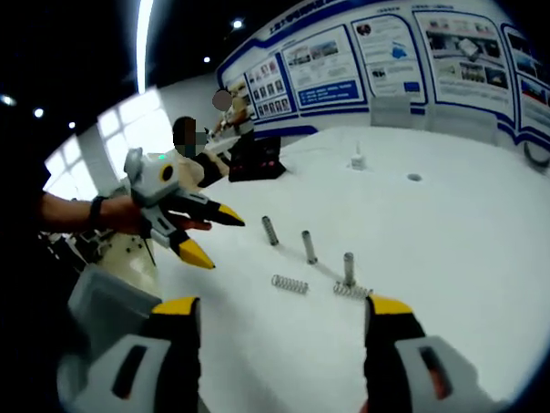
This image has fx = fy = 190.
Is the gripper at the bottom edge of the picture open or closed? Wide open
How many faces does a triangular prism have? A triangular prism has five faces.
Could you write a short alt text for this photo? A fisheye view of a white table with small metal parts on it, a hand-held gripper reaching in from the left and display panels on the wall behind.
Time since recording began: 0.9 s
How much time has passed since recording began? 0.9 s have passed since recording began.
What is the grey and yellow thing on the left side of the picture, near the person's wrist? It is a hand-held gripper with yellow-tipped jaws.
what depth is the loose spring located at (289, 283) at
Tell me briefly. 0.26 m or so.
